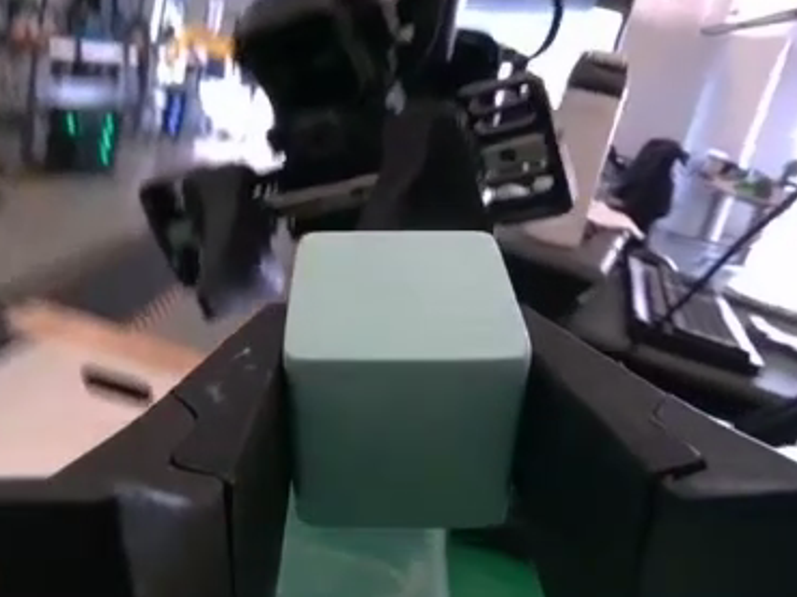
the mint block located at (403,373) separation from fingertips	1 inch
